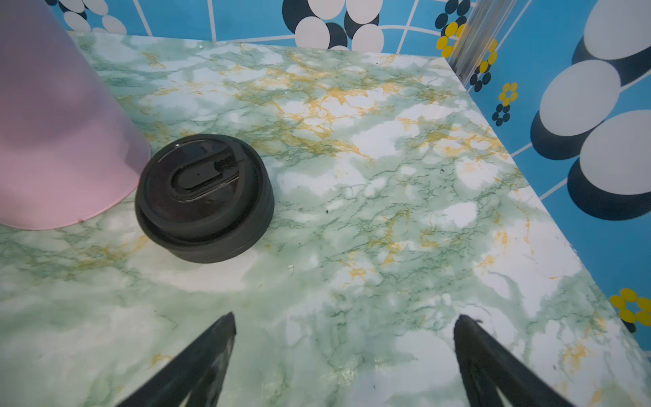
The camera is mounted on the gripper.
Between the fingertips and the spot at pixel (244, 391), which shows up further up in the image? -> the fingertips
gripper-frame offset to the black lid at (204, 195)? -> left by 9.0 cm, up by 2.3 cm and forward by 7.2 cm
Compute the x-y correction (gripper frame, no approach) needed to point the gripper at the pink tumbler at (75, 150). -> left by 16.7 cm and up by 4.9 cm
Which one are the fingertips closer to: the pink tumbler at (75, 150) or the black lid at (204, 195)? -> black lid
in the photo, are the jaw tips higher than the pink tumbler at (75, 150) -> no
